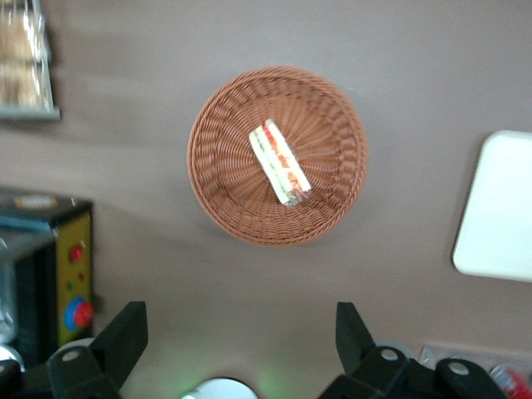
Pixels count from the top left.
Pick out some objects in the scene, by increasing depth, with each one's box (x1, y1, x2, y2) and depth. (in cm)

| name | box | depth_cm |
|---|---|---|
| packaged bread | [0, 10, 46, 62] | 50.7 |
| packaged bread | [0, 62, 47, 109] | 52.8 |
| black and yellow machine | [0, 187, 93, 367] | 52.8 |
| brown wicker basket | [187, 66, 367, 246] | 55.2 |
| white tray | [453, 131, 532, 281] | 59.9 |

